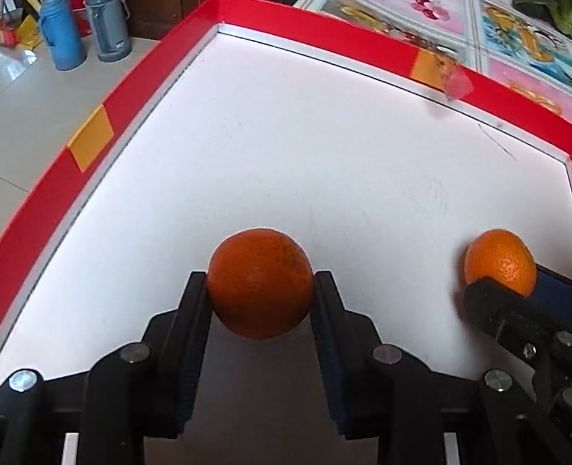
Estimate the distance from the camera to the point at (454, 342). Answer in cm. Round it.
Around 13 cm.

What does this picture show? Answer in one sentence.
A black gripper holds a round orange fruit over a white surface with a red border, with another orange fruit off to the right.

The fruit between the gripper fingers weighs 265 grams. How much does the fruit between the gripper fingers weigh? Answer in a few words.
265 grams

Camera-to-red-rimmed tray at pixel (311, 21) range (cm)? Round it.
19 cm or so.

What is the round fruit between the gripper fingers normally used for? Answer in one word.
Eating

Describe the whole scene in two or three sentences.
Two black gripper fingers reach in from the bottom of the photo around a round orange fruit, above a white surface edged in red with yellow patches. A second orange fruit is at the right, beside another black mechanical part. Blue and grey containers are visible at the top left, and a colourful printed surface with pictures of food is at the top right.

